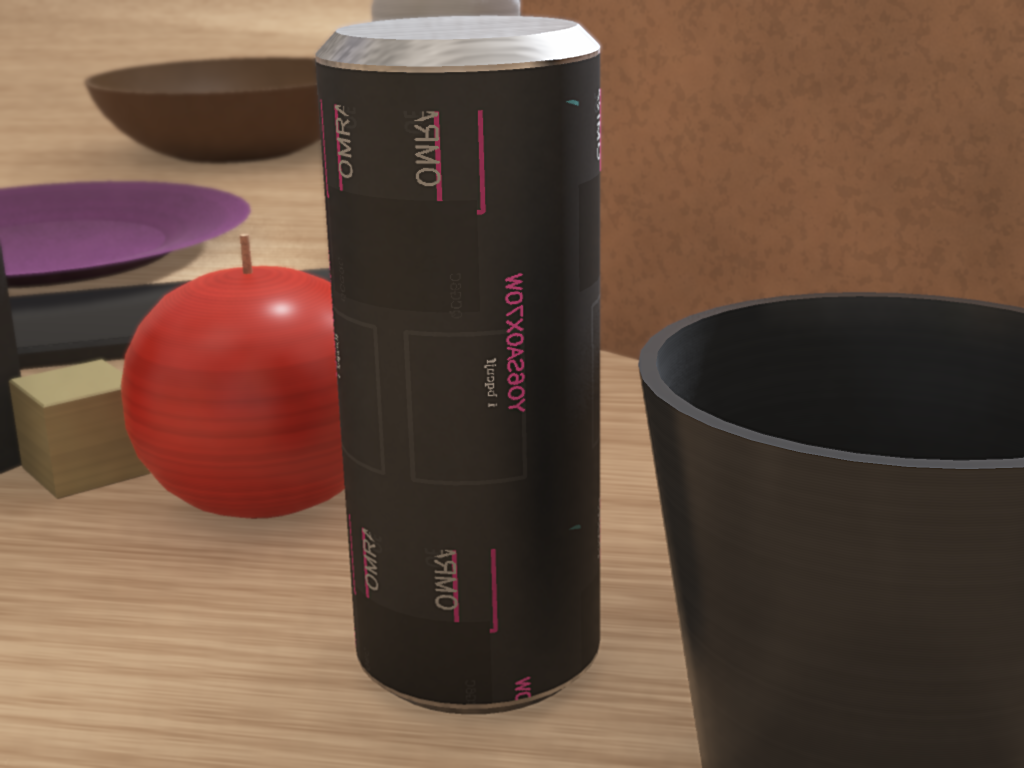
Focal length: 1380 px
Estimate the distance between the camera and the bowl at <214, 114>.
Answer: About 31.6 in from the camera.
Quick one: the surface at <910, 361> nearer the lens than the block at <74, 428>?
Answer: Yes
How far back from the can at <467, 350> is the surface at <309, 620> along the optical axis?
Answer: Depth difference is 2.7 in.
